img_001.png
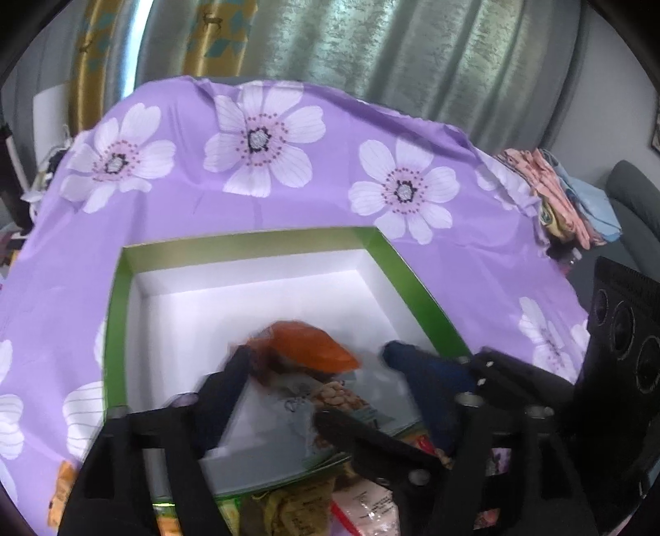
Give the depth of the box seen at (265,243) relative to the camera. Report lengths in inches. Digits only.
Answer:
9.4
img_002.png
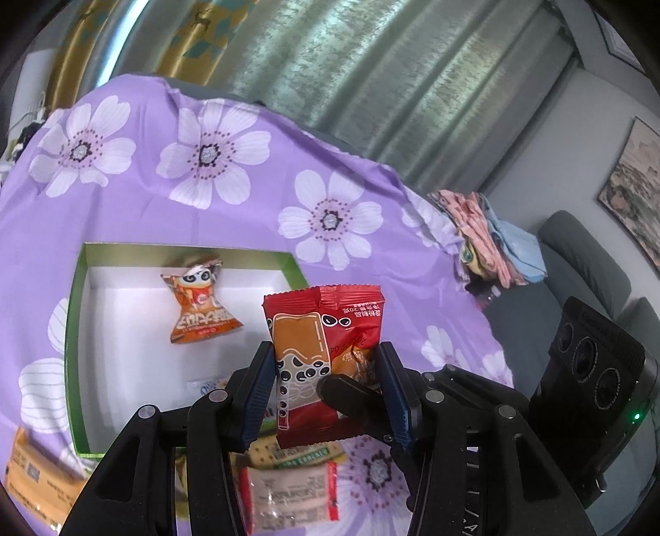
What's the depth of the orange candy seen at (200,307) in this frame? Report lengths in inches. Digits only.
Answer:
9.2
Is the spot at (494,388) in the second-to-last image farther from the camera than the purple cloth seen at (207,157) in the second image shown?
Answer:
no
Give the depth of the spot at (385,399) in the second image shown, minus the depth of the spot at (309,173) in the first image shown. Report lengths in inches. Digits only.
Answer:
-13.5
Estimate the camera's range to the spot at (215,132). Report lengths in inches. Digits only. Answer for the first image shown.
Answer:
14.0
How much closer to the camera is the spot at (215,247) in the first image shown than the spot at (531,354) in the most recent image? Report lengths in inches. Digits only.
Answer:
15.1
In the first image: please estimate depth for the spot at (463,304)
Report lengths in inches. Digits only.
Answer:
13.3
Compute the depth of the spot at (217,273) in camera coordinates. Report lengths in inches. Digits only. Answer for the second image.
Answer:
11.0
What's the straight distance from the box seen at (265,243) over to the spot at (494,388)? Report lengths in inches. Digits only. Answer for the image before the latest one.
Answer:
8.7
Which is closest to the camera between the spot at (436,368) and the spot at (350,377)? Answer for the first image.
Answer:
spot at (436,368)
